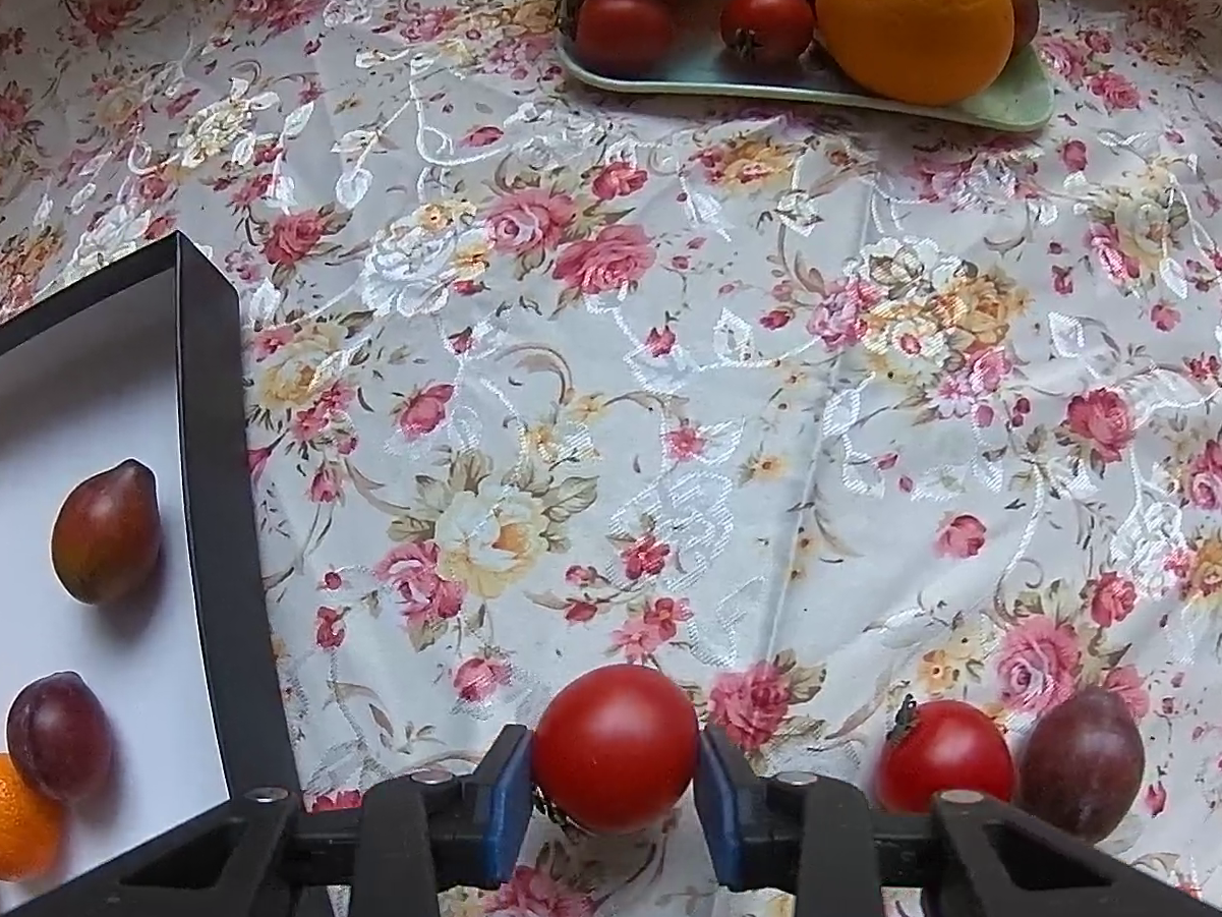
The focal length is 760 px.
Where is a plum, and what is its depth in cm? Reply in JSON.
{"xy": [1085, 761], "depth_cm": 15.3}
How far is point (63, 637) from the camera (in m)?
0.195
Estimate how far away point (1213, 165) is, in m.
0.211
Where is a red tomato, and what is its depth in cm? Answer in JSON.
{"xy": [615, 744], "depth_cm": 13.7}
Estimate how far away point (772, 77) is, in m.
0.223
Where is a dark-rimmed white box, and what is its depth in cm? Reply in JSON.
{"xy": [213, 474], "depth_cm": 17.4}
